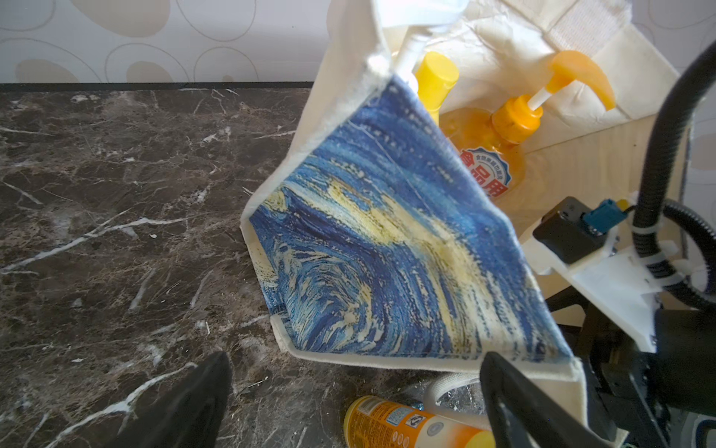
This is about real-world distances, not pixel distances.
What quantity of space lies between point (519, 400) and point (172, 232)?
0.347 metres

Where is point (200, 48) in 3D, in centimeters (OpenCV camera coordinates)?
(-24.0, -25.5, 38.9)

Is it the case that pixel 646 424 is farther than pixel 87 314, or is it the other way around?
pixel 87 314

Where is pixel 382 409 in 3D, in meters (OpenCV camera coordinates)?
(0.023, 0.151, 0.216)

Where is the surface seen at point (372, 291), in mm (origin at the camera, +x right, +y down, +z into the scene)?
(12, 44, 172)

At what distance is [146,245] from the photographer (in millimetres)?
281

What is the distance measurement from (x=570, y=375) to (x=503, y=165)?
19.7 cm

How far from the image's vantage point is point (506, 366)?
0.083m

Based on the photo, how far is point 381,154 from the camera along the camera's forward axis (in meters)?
0.102

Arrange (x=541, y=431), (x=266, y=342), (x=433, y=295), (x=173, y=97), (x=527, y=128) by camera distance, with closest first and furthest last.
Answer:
(x=541, y=431) → (x=433, y=295) → (x=527, y=128) → (x=266, y=342) → (x=173, y=97)

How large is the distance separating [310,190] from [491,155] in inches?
7.57

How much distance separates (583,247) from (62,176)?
500 mm

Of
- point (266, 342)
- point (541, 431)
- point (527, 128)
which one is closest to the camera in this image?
point (541, 431)

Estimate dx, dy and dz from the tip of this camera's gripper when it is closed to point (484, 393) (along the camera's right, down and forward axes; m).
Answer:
(0.048, 0.009, -0.002)

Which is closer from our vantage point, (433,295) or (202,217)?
(433,295)

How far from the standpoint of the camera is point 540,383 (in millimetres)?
119

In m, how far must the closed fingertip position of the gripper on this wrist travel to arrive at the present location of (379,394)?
0.243

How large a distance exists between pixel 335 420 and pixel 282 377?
0.072 metres

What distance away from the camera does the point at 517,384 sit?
0.076m

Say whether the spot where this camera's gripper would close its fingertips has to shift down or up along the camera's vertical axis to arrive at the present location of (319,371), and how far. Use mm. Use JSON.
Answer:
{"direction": "down", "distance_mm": 106}

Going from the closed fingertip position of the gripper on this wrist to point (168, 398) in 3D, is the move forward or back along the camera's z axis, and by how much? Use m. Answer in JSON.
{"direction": "back", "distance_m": 0.024}

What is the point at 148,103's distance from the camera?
1.162 ft

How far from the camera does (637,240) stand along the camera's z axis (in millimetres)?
148

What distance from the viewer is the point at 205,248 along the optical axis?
30.0 cm

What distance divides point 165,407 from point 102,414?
250 millimetres

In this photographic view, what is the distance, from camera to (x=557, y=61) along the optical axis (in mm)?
192

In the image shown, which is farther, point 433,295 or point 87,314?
point 87,314
